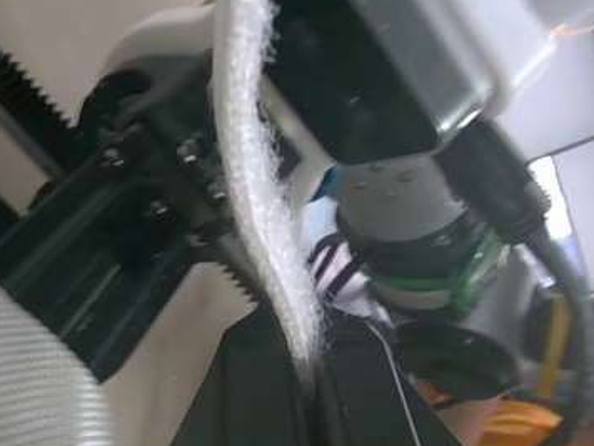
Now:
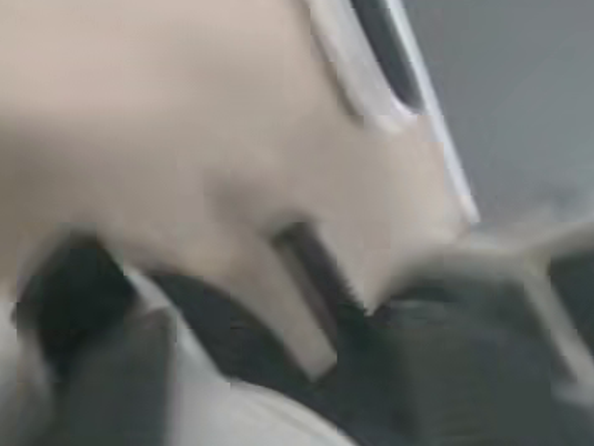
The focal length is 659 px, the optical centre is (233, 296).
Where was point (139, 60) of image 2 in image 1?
out of view
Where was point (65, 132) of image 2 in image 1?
out of view
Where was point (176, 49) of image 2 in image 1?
out of view
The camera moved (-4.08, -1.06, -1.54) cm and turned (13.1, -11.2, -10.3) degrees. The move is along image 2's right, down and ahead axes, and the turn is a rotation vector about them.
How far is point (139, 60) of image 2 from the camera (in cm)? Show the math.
Same point in image 1: out of view, so can't triangulate
Estimated depth ~ 18.8 cm
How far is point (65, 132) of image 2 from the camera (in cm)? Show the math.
Same point in image 1: out of view, so can't triangulate
Estimated depth ~ 15.2 cm
